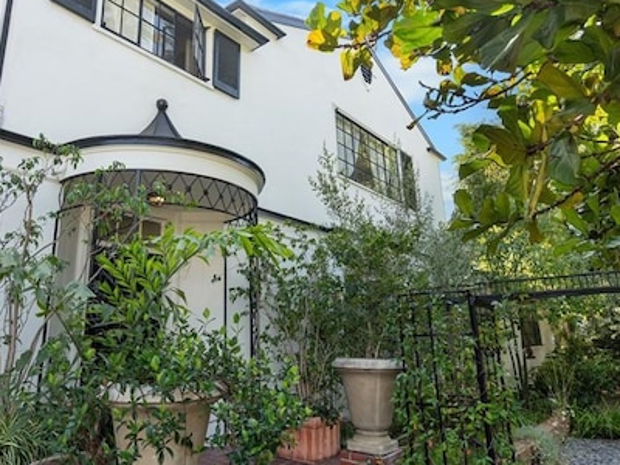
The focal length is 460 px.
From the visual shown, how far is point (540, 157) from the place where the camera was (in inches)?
60.6

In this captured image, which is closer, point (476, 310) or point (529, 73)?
point (529, 73)

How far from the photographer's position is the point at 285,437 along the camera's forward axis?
10.3ft

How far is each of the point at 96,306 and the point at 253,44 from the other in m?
6.44

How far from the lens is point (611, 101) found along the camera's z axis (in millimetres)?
1393

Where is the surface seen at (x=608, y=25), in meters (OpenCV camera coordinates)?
(0.77, -0.54, 1.27)

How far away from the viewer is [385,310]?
609cm

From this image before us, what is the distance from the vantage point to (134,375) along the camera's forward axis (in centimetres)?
299

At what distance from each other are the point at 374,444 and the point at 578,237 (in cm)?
401

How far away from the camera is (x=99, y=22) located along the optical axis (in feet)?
18.7

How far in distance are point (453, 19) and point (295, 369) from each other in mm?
2429

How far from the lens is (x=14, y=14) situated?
4.82 m

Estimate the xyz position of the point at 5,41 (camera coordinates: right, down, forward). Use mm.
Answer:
(-3341, -2095, 4697)

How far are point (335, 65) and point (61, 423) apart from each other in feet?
30.1

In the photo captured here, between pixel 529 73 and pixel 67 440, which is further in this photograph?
pixel 67 440

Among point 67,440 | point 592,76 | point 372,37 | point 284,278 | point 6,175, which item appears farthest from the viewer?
point 284,278

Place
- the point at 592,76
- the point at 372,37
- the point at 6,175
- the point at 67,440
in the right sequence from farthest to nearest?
1. the point at 6,175
2. the point at 67,440
3. the point at 372,37
4. the point at 592,76

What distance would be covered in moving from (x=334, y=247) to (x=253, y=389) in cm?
359

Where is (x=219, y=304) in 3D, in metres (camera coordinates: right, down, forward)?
(-1.31, 1.02, 6.51)

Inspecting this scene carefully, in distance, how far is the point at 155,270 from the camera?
3.24 metres

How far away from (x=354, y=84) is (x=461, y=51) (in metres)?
10.4

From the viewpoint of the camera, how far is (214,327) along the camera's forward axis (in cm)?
628

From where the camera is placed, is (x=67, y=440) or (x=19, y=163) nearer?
(x=67, y=440)
